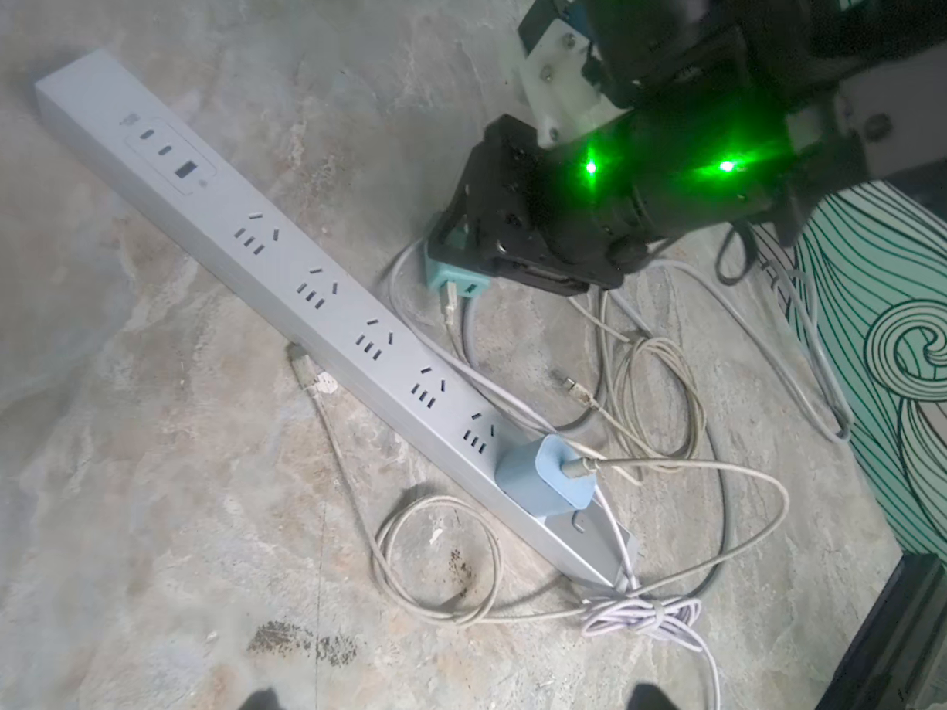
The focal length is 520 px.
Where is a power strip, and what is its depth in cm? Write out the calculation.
Location: (331, 297)
Endpoints: (54, 71), (618, 569)
Apparent size = √((618 - 54)² + (569 - 71)²) = 752 px
Physical size ≈ 43.1 cm
Depth = focal length × physical size / apparent size = 520 × 43.1 / 752 = 29.8 cm
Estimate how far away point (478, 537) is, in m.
0.348
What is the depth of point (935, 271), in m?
0.556
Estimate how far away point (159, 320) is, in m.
0.290
